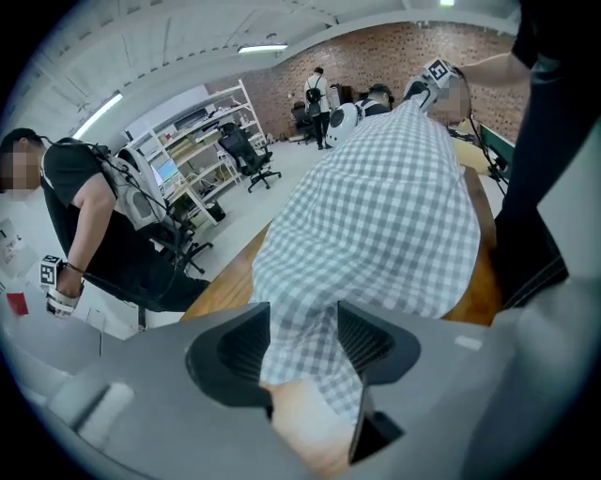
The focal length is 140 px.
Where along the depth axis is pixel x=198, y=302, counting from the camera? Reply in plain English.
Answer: Along the camera's viewing axis, pixel x=198, y=302 is 31.1 centimetres out.
